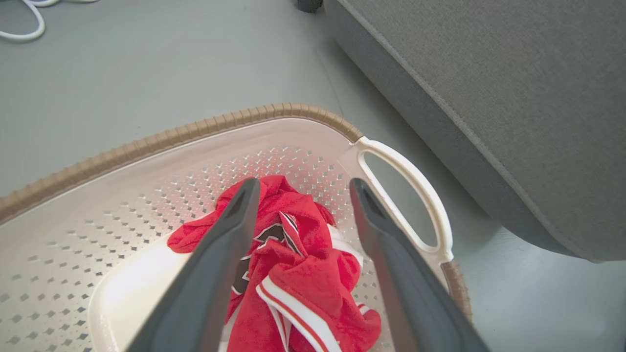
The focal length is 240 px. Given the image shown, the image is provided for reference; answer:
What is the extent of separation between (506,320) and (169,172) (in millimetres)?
483

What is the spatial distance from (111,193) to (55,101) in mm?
273

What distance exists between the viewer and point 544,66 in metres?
0.203

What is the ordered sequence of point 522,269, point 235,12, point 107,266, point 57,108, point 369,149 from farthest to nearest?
point 235,12 → point 522,269 → point 57,108 → point 107,266 → point 369,149

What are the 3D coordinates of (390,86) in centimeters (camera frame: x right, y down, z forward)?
(11.4, -12.3, 35.5)

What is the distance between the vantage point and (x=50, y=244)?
0.507ft

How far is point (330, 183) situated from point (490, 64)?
0.201 metres

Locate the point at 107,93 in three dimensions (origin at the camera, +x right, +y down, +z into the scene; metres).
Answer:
(-0.294, -0.108, 0.328)

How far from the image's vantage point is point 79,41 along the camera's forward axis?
1.143 feet

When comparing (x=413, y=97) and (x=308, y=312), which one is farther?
(x=413, y=97)

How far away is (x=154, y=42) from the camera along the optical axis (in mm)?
383

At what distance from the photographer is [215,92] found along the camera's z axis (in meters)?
0.374

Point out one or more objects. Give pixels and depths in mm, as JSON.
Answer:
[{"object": "clothing", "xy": [303, 273], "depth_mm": 180}]

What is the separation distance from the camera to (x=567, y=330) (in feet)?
1.155

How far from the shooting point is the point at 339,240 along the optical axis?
0.811 feet

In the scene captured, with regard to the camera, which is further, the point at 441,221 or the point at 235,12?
the point at 235,12

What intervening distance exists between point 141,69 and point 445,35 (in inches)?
16.62

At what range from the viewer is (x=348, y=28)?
1.163 feet
